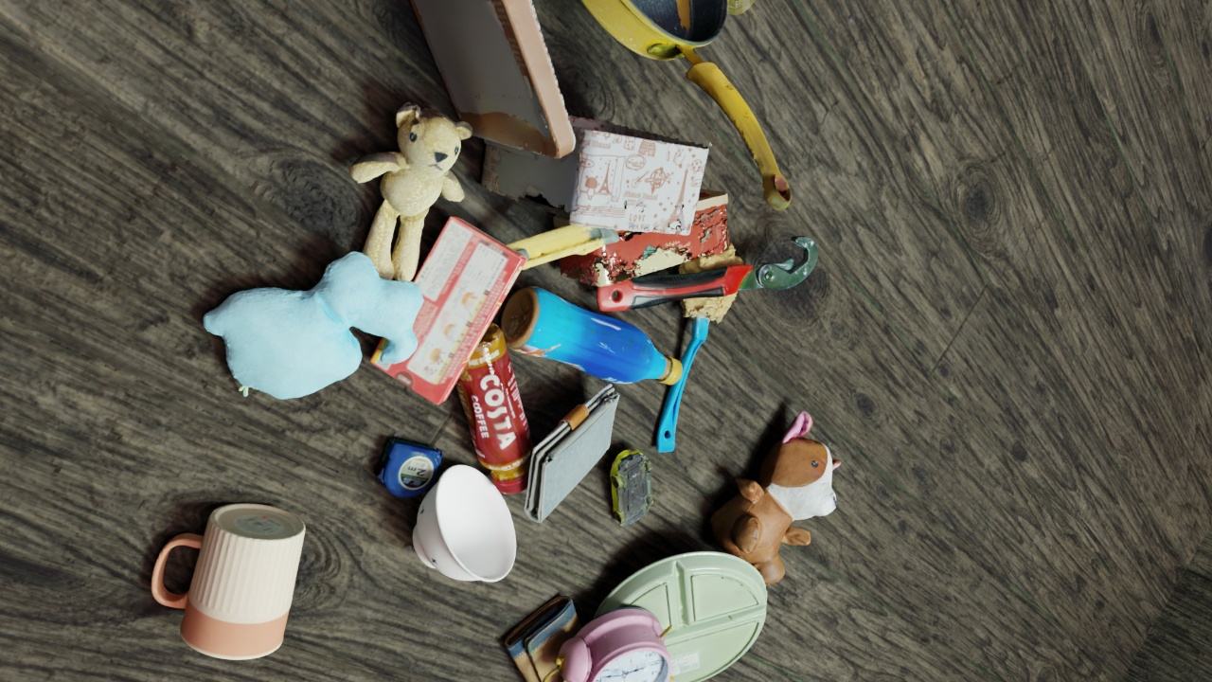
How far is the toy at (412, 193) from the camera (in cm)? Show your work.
Edges: (471, 126), (379, 272)
Physical span ≈ 14.6 cm
Span in the image = √((471 − 379)² + (272 − 126)²) = 173 px
Focal length ≈ 870 px
Distance = focal length × physical span ÷ span in the image = 870 × 14.6 ÷ 173 = 73.4 cm
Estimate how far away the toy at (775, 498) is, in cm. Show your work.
Edges: (812, 421), (717, 542)
Physical span ≈ 19.5 cm
Span in the image = √((812 − 717)² + (542 − 421)²) = 154 px
Distance = focal length × physical span ÷ span in the image = 870 × 19.5 ÷ 154 = 110.2 cm
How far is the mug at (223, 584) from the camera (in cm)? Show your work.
Edges: (230, 503), (230, 660)
Physical span ≈ 13.3 cm
Span in the image = 660 − 503 = 157 px
Distance = focal length × physical span ÷ span in the image = 870 × 13.3 ÷ 157 = 73.7 cm
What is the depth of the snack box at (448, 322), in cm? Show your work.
Edges: (488, 236), (404, 385)
Physical span ≈ 15.2 cm
Span in the image = √((488 − 404)² + (385 − 236)²) = 171 px
Distance = focal length × physical span ÷ span in the image = 870 × 15.2 ÷ 171 = 77.3 cm
